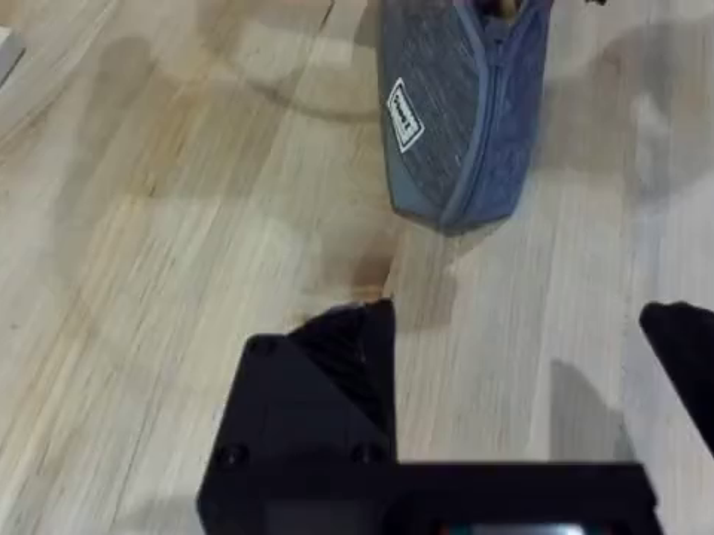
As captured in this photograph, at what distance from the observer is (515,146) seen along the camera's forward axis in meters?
0.285

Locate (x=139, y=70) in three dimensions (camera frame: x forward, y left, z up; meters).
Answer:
(0.363, 0.140, 0.127)

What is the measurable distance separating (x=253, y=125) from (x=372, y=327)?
0.254 m

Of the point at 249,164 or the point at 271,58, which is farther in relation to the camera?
the point at 271,58

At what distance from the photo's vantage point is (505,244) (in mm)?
317

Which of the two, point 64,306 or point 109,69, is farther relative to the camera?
point 109,69

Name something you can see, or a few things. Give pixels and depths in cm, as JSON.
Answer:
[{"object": "bag", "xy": [449, 110], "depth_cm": 26.8}]

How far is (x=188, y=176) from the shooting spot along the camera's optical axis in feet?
1.086

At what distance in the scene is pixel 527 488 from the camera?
0.237 ft

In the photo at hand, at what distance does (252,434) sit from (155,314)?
222 millimetres

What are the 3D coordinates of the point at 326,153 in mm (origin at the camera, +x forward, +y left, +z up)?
(340, 18, 71)

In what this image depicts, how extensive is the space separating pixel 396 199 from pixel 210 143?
0.396 ft

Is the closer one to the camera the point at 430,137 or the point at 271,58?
the point at 430,137

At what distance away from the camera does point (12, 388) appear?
0.278 metres

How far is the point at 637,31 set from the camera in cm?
39.3

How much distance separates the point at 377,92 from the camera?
14.23 inches

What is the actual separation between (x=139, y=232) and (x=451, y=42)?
0.198 m

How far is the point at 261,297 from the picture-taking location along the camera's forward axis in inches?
11.82
